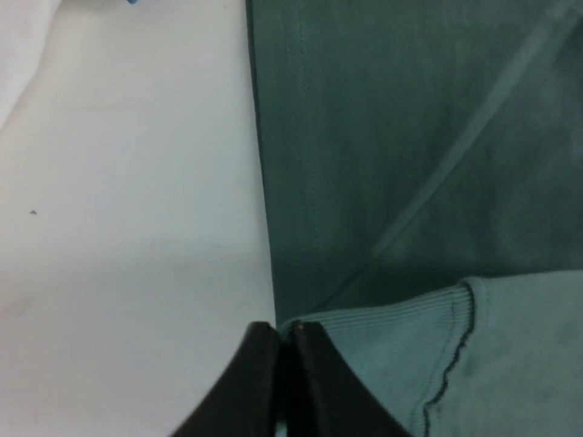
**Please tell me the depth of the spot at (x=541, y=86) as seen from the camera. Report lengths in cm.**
23.8 cm

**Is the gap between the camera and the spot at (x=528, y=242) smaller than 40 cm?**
yes

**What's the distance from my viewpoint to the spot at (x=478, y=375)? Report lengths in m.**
0.239 m

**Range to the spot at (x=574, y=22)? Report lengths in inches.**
9.2 in

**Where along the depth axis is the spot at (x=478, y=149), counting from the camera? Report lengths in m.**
0.241 m

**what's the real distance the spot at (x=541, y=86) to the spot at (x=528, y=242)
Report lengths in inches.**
2.6 in

